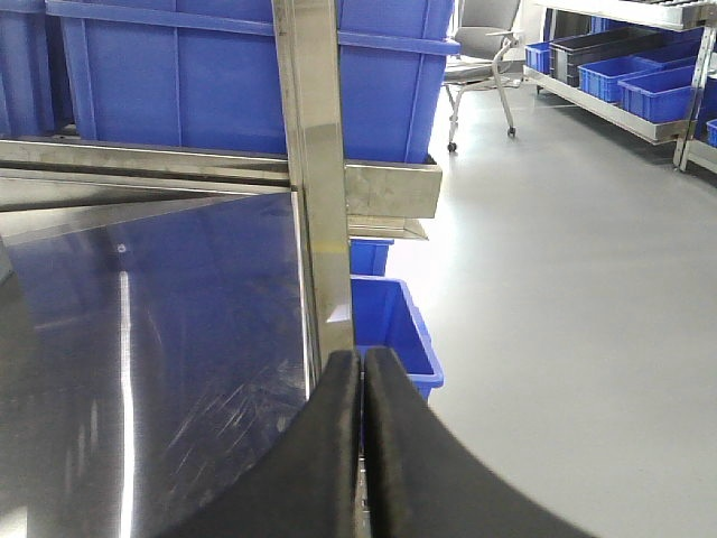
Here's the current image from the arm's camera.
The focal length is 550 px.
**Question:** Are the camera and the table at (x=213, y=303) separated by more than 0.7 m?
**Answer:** no

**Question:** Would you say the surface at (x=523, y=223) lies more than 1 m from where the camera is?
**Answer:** yes

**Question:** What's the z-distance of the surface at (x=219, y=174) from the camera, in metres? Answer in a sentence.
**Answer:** From the viewpoint of this photo, the surface at (x=219, y=174) is 0.67 m away.

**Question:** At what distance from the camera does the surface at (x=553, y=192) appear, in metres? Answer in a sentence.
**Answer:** Seen from the camera, the surface at (x=553, y=192) lies at a depth of 2.65 m.

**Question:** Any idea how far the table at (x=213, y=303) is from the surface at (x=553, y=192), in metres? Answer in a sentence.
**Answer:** The actual distance between the table at (x=213, y=303) and the surface at (x=553, y=192) is close to 2.47 m.

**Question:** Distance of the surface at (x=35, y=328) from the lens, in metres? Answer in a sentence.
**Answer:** In this image, the depth of the surface at (x=35, y=328) is roughly 0.40 m.

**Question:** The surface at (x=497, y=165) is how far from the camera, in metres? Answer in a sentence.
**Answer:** From where the picture was taken, the surface at (x=497, y=165) is about 3.01 m away.

